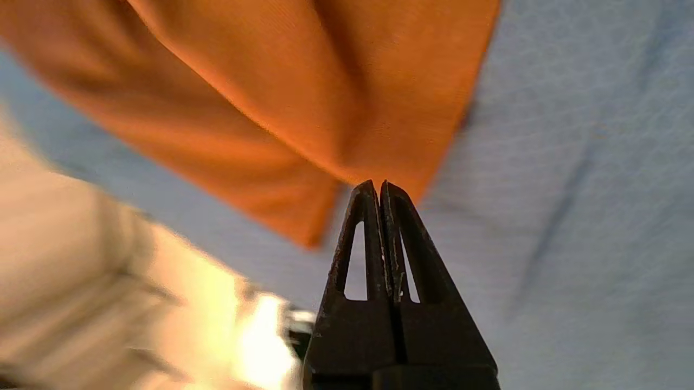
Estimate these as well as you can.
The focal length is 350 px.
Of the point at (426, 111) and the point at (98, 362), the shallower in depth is the point at (426, 111).
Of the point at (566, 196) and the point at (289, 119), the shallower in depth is the point at (566, 196).
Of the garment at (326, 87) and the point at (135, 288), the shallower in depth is the garment at (326, 87).
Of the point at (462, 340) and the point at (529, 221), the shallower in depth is the point at (462, 340).
